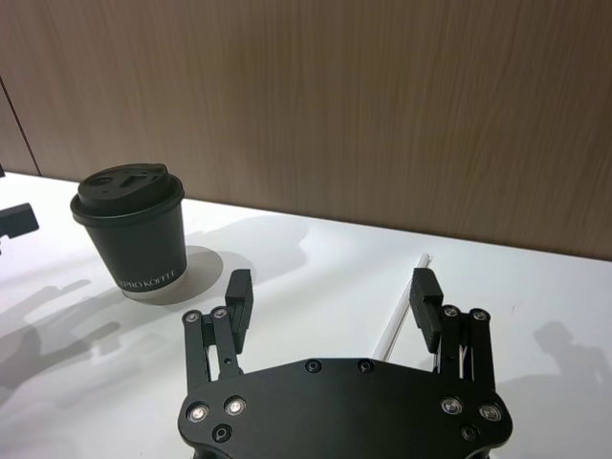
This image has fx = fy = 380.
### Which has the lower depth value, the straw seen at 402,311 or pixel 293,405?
pixel 293,405

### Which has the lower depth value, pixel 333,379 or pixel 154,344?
pixel 333,379

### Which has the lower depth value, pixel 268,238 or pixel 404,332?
pixel 404,332

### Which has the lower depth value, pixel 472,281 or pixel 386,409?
pixel 386,409

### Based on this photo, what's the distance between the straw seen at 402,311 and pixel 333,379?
23.7cm

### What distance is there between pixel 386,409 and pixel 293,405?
2.7cm

